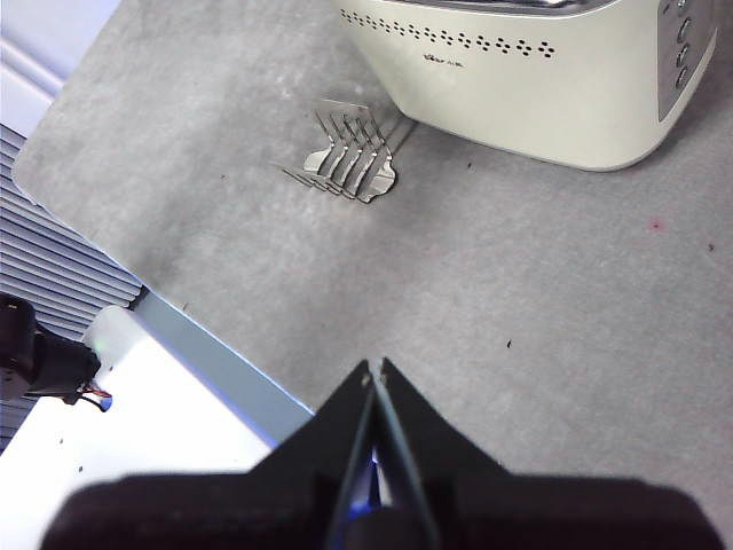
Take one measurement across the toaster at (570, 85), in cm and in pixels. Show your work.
Real span: about 23.7 cm
Opposite edges: (383, 85), (698, 85)
Span in pixels = 698 - 383 = 315 px
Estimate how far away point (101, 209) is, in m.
0.701
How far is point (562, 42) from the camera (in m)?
0.278
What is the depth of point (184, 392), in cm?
52.5
